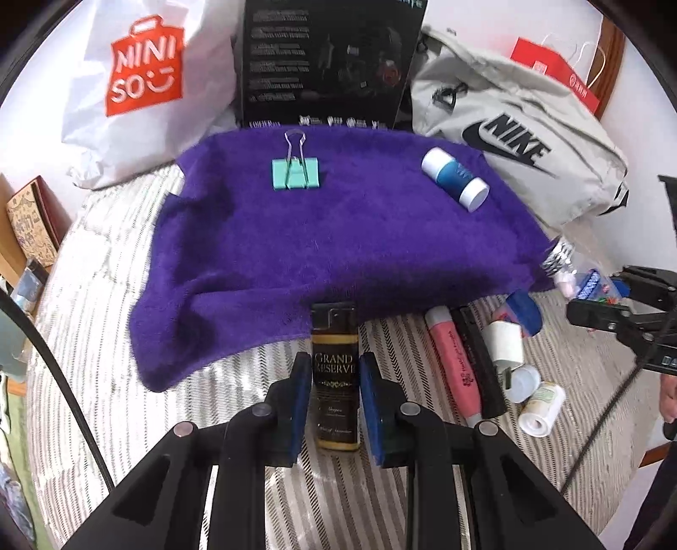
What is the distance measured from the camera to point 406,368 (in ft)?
0.499

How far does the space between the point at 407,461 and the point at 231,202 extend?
21.6 cm

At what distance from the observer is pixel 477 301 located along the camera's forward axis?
0.185m

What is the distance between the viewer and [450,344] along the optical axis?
0.496 feet

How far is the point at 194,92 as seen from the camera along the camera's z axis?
0.172 m

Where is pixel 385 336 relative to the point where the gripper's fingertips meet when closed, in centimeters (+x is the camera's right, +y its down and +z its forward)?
(3.3, -0.8, 3.1)

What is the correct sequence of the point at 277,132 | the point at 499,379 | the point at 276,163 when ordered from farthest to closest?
1. the point at 277,132
2. the point at 276,163
3. the point at 499,379

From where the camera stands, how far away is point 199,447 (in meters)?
0.064

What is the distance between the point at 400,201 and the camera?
230 millimetres

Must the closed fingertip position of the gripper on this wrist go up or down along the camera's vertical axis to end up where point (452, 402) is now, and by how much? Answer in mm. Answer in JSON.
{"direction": "down", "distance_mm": 34}

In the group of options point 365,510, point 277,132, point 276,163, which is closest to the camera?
point 365,510

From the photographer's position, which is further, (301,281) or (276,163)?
(276,163)

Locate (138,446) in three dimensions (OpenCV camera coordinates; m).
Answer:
(-0.116, 0.091, 0.101)

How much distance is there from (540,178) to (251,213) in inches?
14.04

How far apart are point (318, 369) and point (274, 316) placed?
0.122 ft

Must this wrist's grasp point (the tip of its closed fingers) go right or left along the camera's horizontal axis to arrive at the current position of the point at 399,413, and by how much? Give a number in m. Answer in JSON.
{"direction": "right", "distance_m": 0.021}

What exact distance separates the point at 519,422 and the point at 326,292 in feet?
0.539

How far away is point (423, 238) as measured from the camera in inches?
8.19

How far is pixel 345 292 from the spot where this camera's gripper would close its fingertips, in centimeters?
3.6

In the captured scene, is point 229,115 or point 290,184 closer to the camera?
point 290,184

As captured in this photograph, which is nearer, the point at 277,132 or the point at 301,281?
the point at 301,281

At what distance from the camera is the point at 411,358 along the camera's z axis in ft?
0.512

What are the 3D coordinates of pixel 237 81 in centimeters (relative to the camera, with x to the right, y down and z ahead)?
(-11.6, -25.2, 21.5)

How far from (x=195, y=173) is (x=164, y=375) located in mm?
159

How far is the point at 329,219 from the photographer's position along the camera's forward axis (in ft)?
0.666

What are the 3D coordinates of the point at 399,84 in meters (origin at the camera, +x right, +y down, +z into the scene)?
(0.085, -0.273, 0.251)

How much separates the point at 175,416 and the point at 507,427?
0.213 meters
